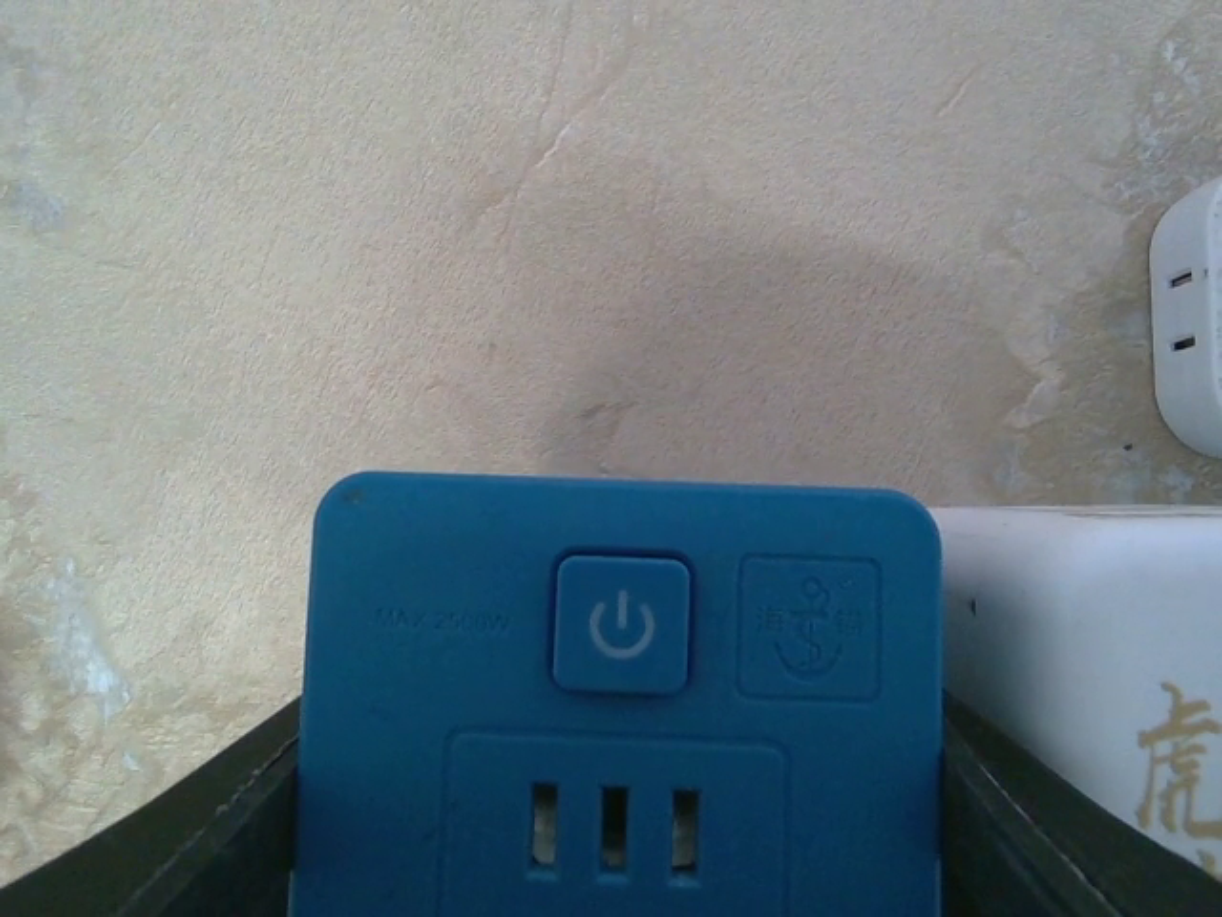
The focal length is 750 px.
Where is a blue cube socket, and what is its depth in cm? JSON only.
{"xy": [596, 698], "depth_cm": 6.5}
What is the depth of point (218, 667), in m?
0.16
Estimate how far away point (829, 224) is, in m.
0.16
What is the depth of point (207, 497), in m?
0.16
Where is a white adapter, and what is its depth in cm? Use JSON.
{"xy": [1186, 249], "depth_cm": 14.3}
